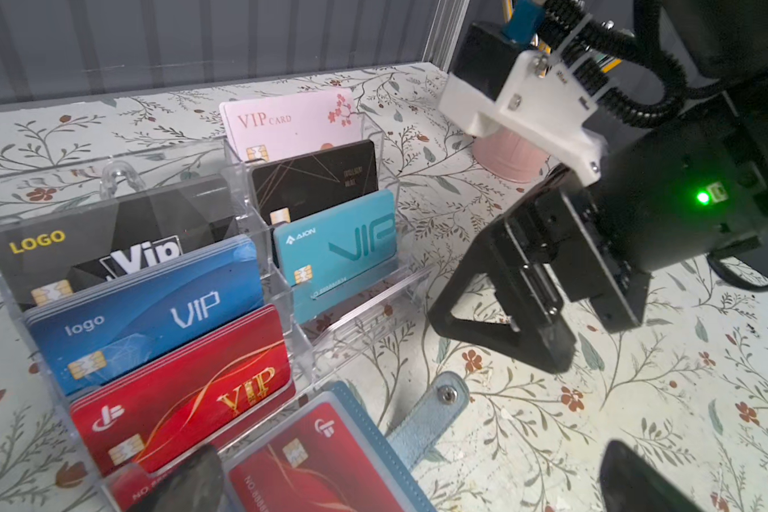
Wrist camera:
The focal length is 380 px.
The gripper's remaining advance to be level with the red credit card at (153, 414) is 5.7 cm.
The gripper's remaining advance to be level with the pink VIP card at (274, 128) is 16.5 cm.
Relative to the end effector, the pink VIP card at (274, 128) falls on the left.
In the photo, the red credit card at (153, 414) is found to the left of the gripper.
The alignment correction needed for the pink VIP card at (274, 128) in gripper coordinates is 7.5 cm to the left and 4.5 cm up.
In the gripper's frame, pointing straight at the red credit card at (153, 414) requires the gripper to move down.
